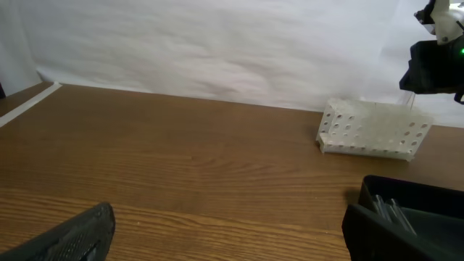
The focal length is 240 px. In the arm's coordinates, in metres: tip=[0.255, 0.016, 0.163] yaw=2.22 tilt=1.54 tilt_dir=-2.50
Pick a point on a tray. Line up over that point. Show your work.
Tray: at (428, 200)
Going straight down, the gripper lands: below the image
Error right in the image ≈ 0.289 m
Error up in the image ≈ 0.192 m
Image right, in the arm's axes = (cos(yaw), sin(yaw)) = (cos(2.22), sin(2.22)) = (-0.605, 0.797)
Image up, in the arm's axes = (-sin(yaw), cos(yaw)) = (-0.797, -0.605)
Move = error right · image right + error up · image up = 0.289 · (-0.605, 0.797) + 0.192 · (-0.797, -0.605) = (-0.328, 0.114) m
Goal = tip + move = (0.255, 0.016) + (-0.328, 0.114) = (-0.073, 0.130) m
Length of the move = √((-0.328)² + 0.114²) = 0.347 m
Lined up already (within 0.02 m)? 0.347 ≥ 0.02, so no
